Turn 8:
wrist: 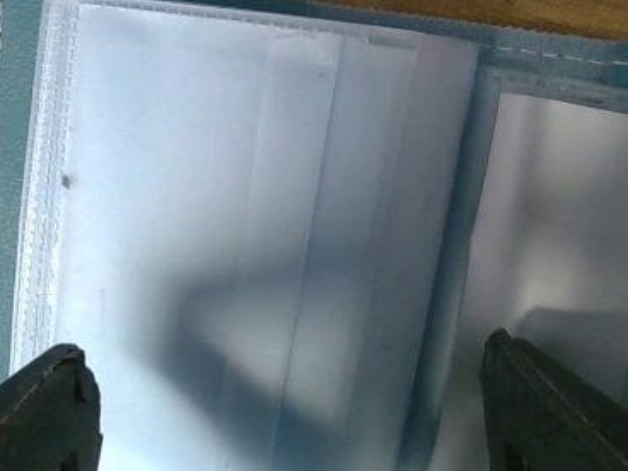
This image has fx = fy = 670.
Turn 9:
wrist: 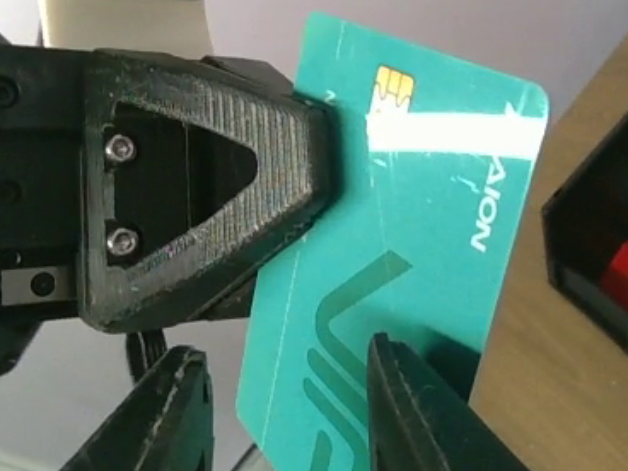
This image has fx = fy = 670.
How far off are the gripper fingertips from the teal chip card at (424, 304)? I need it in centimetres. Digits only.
2.2
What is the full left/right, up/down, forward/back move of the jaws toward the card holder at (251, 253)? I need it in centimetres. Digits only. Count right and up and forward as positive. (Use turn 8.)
(-0.6, +1.8, +0.6)
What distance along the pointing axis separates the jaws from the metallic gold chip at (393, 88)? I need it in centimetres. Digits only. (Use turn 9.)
2.0
